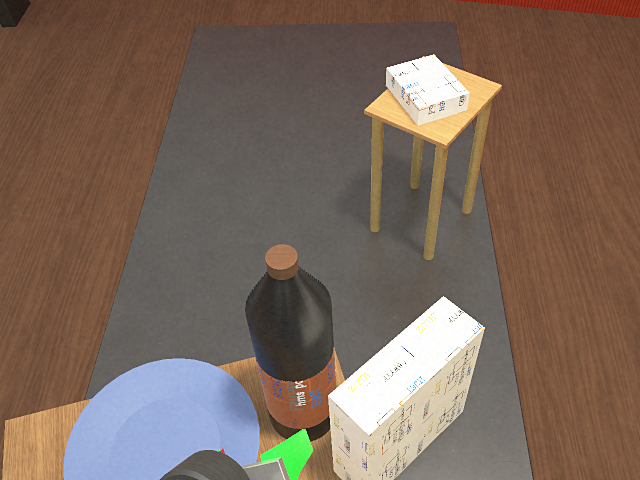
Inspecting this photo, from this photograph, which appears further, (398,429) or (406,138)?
(406,138)

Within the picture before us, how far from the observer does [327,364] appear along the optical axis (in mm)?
708

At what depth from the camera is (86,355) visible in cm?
201.2

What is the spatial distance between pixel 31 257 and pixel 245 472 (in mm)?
2081

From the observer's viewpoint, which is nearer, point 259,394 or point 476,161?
point 259,394

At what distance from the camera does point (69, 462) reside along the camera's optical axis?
793mm

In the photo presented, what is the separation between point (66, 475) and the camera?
0.78m

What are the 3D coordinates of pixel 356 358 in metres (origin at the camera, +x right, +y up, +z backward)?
(0.049, -0.160, -0.889)

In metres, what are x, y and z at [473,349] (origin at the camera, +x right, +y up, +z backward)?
(0.164, -0.117, -0.701)

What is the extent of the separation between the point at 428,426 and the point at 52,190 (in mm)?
2120

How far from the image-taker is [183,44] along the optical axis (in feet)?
10.18

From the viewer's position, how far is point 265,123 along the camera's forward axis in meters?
1.22

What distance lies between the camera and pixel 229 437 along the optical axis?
81.5 cm

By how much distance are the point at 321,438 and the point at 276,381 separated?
0.15 meters

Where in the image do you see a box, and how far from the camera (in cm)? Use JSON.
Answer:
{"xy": [426, 89], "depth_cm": 83.0}

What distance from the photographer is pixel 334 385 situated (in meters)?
0.77

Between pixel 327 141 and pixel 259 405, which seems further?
pixel 327 141

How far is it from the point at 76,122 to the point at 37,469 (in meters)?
2.20
